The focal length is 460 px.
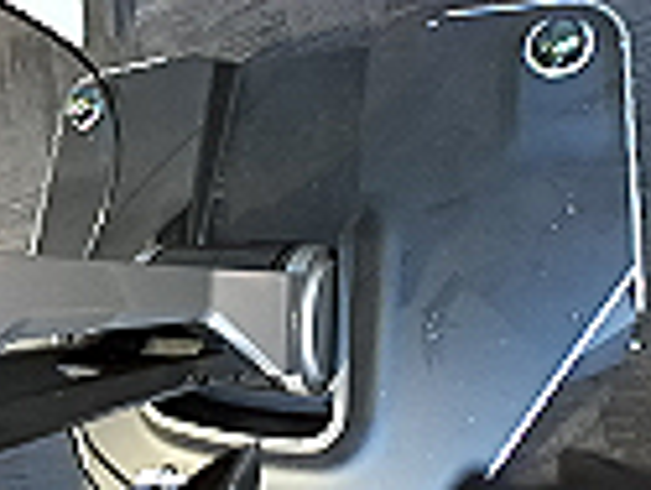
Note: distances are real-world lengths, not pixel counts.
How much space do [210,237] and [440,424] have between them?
0.306m

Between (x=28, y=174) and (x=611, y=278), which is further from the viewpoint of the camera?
(x=28, y=174)

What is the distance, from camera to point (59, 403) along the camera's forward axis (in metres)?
0.188

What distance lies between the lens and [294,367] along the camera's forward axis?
340 mm

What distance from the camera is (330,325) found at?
1.249 ft

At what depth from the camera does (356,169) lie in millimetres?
478

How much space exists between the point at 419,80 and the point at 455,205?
5.25 inches

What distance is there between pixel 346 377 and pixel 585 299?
0.667ft

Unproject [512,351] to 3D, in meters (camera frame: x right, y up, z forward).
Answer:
(0.152, -0.087, 0.365)

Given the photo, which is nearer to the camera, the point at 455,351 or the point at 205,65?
the point at 455,351

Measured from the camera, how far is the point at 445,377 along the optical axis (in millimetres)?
377

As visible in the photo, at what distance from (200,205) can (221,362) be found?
0.864 feet

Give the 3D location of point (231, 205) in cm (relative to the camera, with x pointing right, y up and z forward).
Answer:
(-10.5, 4.4, 51.5)

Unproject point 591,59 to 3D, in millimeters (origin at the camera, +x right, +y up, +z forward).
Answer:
(231, 161, 392)

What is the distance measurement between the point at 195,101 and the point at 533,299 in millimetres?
420

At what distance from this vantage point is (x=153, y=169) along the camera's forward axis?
0.532 metres

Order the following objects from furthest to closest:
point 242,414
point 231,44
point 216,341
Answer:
1. point 231,44
2. point 242,414
3. point 216,341

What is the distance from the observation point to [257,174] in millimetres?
517

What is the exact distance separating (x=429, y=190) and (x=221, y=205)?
0.237 metres

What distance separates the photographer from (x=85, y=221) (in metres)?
0.552

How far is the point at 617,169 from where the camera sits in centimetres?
36.9

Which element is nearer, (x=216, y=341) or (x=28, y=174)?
(x=216, y=341)

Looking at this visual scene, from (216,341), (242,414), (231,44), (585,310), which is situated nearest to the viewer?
(216,341)
